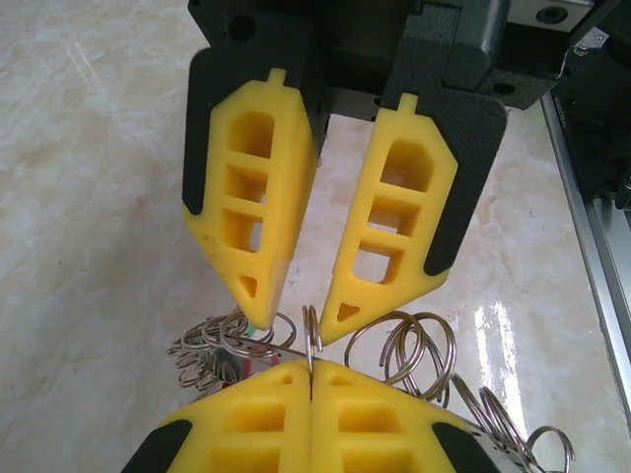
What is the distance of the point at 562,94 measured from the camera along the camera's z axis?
1.231 ft

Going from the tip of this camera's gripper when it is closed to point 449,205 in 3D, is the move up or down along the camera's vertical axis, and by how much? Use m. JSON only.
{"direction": "up", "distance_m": 0.042}

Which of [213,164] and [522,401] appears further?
[522,401]

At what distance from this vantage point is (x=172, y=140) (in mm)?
372

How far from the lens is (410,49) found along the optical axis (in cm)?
8.0

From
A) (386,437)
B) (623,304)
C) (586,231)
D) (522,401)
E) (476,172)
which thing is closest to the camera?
(386,437)

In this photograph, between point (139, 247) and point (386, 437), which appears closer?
point (386, 437)

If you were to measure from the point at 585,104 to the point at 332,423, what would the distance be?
40.7cm

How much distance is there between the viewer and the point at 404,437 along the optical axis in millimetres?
61

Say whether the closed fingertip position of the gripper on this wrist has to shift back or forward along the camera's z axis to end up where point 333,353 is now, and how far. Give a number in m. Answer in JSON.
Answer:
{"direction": "forward", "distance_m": 0.168}

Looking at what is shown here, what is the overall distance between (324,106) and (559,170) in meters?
0.301

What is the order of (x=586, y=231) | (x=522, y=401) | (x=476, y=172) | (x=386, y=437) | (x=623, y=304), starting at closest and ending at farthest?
(x=386, y=437) → (x=476, y=172) → (x=522, y=401) → (x=623, y=304) → (x=586, y=231)

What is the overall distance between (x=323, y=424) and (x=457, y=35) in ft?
0.258

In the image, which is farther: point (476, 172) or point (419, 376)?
point (419, 376)

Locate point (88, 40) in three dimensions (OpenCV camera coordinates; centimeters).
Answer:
(-26.9, -24.2, 46.7)

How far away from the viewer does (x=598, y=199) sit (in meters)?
0.319

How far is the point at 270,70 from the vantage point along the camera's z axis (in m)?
0.087

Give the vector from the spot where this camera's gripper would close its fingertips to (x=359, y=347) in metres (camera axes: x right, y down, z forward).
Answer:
(0.033, 0.039, 0.169)

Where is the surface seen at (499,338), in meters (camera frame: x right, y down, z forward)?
(0.130, 0.067, 0.262)

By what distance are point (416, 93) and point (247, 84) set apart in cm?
3.7

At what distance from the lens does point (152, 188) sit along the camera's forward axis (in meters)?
0.342

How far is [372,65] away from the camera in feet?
0.343

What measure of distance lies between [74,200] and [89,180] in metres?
0.023

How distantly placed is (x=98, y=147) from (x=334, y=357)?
0.980 ft

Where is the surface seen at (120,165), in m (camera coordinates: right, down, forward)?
(-0.174, -0.069, 0.358)

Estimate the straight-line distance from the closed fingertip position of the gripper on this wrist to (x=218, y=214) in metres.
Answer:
0.047

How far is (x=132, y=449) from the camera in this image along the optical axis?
235mm
